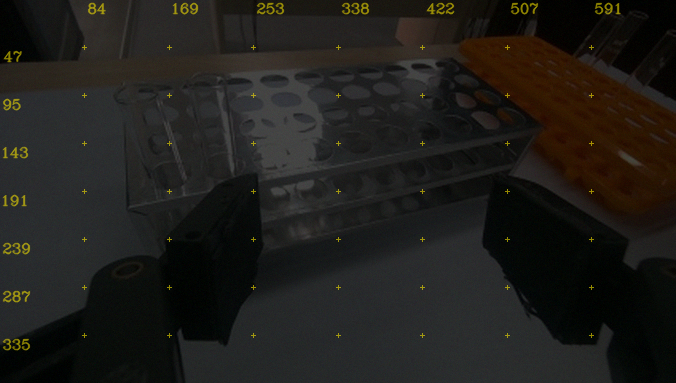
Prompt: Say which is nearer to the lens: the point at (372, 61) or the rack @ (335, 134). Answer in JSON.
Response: {"value": "rack @ (335, 134)"}

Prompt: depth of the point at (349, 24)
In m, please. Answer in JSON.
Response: {"value_m": 2.281}

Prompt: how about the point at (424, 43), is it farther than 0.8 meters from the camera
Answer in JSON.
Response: {"value": true}

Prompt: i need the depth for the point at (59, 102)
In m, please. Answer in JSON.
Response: {"value_m": 0.297}

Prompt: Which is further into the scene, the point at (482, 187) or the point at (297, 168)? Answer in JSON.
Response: {"value": "point at (482, 187)"}

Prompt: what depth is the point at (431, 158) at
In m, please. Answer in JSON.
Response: {"value_m": 0.231}

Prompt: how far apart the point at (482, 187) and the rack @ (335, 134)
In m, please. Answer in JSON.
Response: {"value_m": 0.137}

